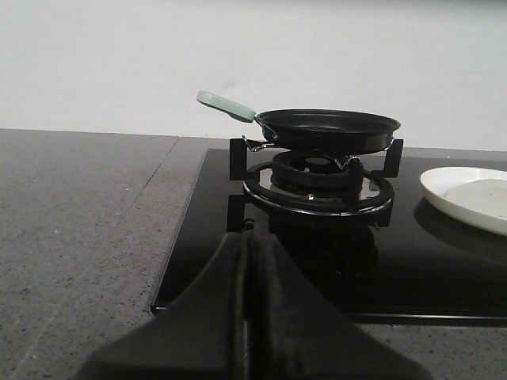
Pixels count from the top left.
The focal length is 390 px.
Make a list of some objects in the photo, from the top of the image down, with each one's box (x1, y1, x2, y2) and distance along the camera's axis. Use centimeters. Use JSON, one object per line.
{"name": "black frying pan", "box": [197, 91, 400, 155], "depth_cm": 37.4}
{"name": "white plate", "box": [420, 167, 507, 236], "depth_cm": 47.0}

